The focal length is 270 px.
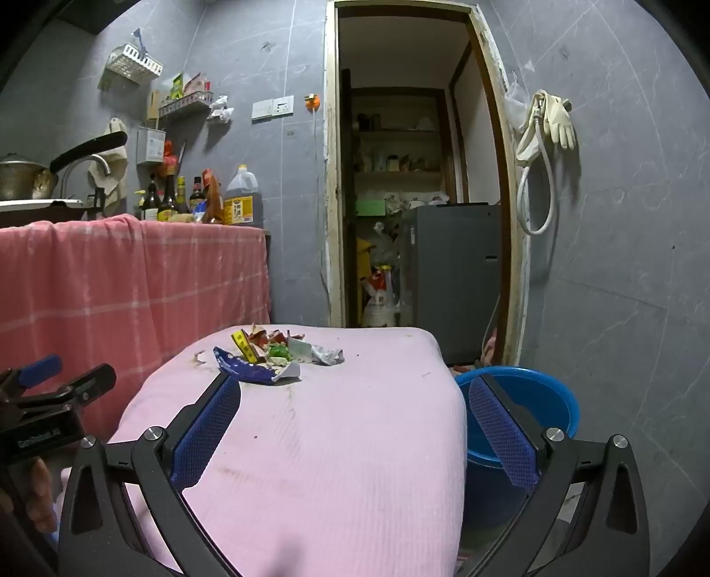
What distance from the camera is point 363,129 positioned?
202.4 centimetres

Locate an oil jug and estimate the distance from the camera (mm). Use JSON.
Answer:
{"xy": [242, 198], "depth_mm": 849}

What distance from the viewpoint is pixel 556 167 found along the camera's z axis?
2.323ft

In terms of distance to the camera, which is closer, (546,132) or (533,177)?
(546,132)

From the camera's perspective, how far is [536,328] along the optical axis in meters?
0.922

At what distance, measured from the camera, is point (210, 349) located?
0.441 meters

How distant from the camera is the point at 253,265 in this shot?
79.8cm

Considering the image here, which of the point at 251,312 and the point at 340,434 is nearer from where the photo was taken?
the point at 340,434

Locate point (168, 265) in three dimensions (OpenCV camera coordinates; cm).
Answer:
(-33.8, -5.6, 42.1)

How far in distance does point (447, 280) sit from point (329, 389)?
1.117 m

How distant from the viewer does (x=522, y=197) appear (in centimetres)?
76.0

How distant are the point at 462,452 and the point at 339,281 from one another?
2.627 ft

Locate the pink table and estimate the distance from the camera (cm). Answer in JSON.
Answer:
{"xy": [333, 444], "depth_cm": 22.3}

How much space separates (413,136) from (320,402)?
232.7cm

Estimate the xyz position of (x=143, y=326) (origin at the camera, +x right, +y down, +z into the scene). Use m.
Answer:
(-0.345, 0.050, 0.352)

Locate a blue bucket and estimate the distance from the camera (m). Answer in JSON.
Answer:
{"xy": [533, 400], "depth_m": 0.438}

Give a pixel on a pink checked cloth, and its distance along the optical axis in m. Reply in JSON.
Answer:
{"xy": [133, 275], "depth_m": 0.329}

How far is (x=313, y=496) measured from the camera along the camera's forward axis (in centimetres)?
16.7

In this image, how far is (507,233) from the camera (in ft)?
3.153

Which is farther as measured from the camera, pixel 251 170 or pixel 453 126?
pixel 453 126

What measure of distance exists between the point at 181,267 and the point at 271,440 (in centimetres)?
40.3

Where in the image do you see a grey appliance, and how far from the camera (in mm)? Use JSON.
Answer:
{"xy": [453, 275], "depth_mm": 1291}
